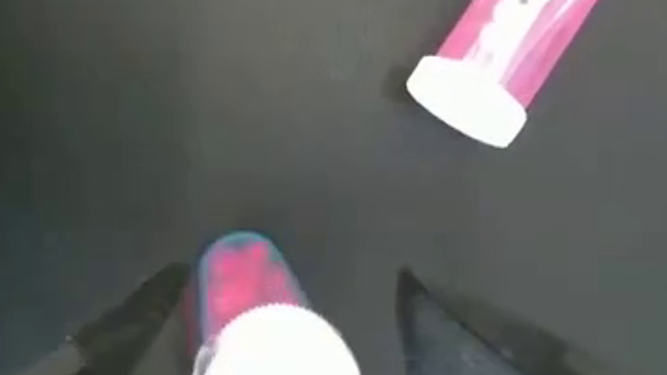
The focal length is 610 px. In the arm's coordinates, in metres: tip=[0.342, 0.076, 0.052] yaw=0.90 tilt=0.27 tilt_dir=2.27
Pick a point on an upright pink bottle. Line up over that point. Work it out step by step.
Upright pink bottle: at (266, 366)
Going straight down, the gripper lands at: (299, 290)
Gap right in the picture ≈ -0.007 m
Gap up in the picture ≈ -0.007 m
Picture right, in the arm's axes = (cos(yaw), sin(yaw)) = (cos(0.90), sin(0.90)) = (0.622, 0.783)
Picture up, in the arm's axes = (-sin(yaw), cos(yaw)) = (-0.783, 0.622)
Move = gap right × picture right + gap up × picture up = -0.007 × (0.622, 0.783) + (-0.007) × (-0.783, 0.622) = (0.001, -0.010) m
New position = tip + move = (0.342, 0.076) + (0.001, -0.010) = (0.343, 0.066) m
Distance to move = √(0.001² + (-0.010)²) = 0.010 m
Lined up before the move (within 0.02 m)? 0.010 < 0.02, so yes
